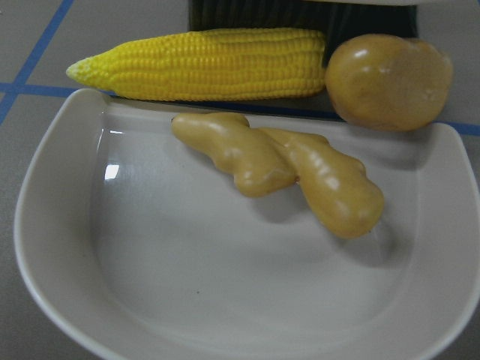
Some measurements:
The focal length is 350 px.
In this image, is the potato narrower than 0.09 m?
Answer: yes
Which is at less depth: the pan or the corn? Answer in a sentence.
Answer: Comparing the pan with the corn, the nearer to the camera is the pan.
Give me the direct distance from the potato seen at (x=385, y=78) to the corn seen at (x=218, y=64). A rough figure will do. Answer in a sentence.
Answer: A string stretched from the potato to the corn would measure 0.10 m.
